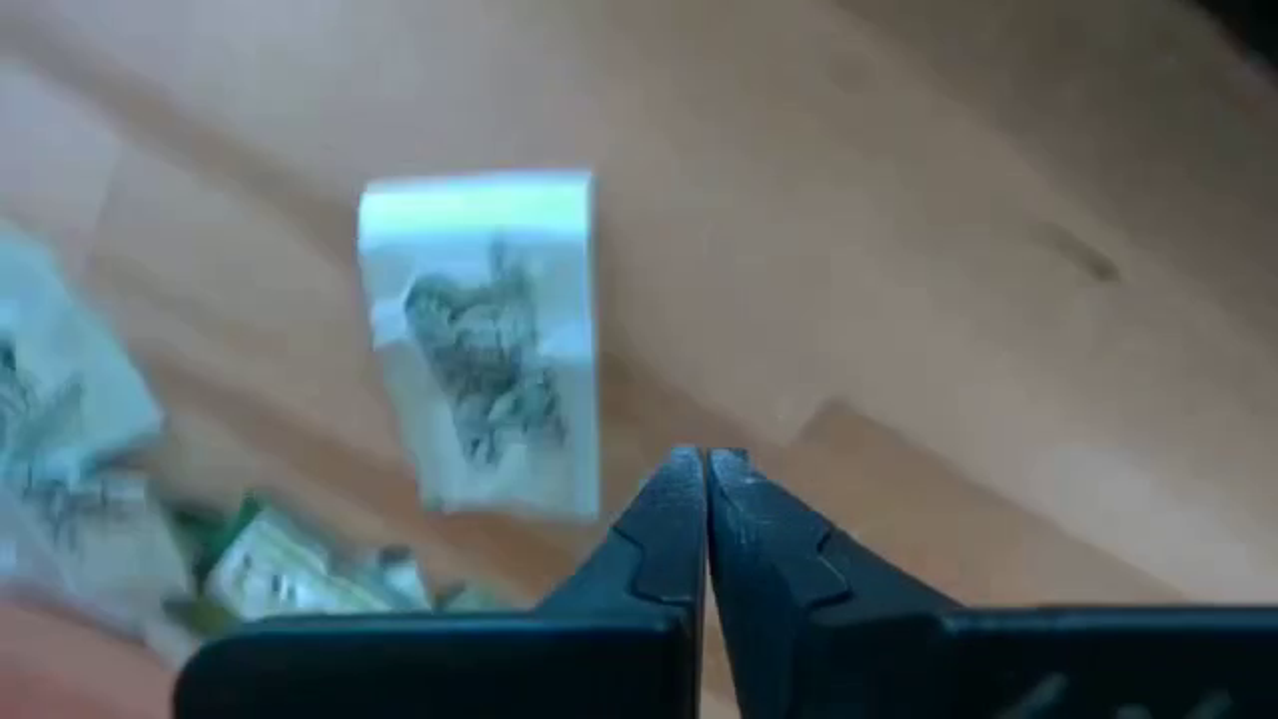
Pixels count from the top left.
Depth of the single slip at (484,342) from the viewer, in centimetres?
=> 10.3
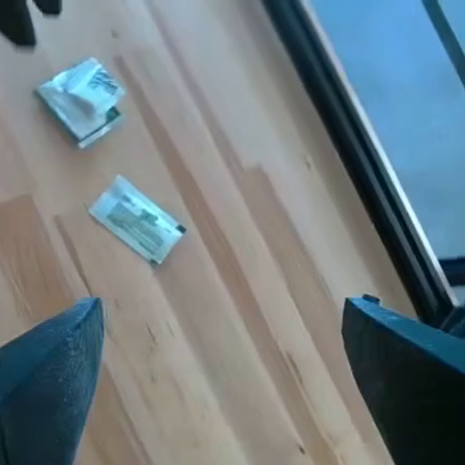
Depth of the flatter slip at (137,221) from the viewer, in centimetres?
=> 30.7
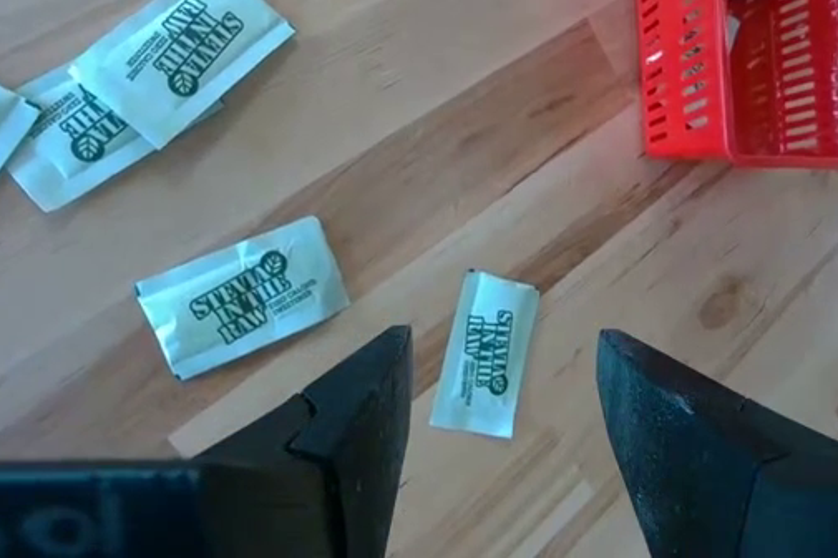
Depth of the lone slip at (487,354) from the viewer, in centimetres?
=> 21.8
